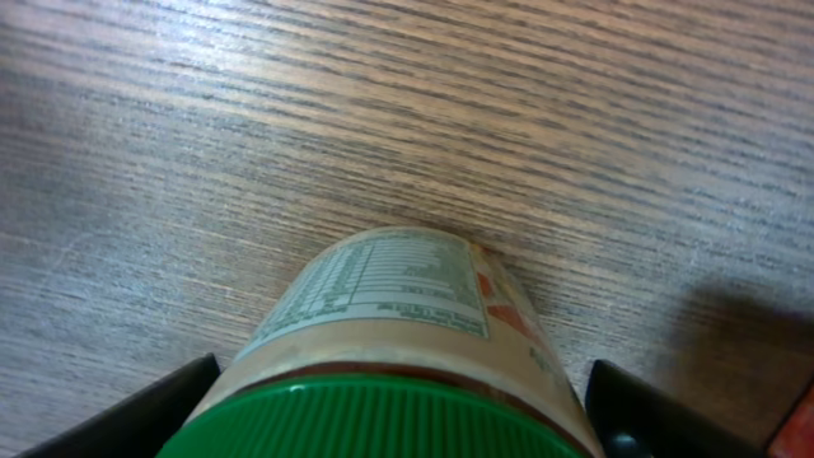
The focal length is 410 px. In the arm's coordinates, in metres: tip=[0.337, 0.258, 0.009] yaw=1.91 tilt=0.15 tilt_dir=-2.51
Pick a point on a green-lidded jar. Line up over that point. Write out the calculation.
Green-lidded jar: pixel (397, 363)
Spot straight below the gripper: (406, 332)
Error right in the image ≈ 0.002 m
Error up in the image ≈ 0.026 m (as if seen from straight overhead; perspective puts the point's pixel below the landing spot)
Image right, in the arm's axes = (cos(yaw), sin(yaw)) = (cos(1.91), sin(1.91)) = (-0.333, 0.943)
Image up, in the arm's axes = (-sin(yaw), cos(yaw)) = (-0.943, -0.333)
Move = error right × image right + error up × image up = 0.002 × (-0.333, 0.943) + 0.026 × (-0.943, -0.333) = (-0.025, -0.007) m
Target = tip + move = (0.337, 0.258) + (-0.025, -0.007) = (0.312, 0.251) m
Length of the move = √((-0.025)² + (-0.007)²) = 0.026 m
Already lined up (within 0.02 m)? 0.026 ≥ 0.02, so no
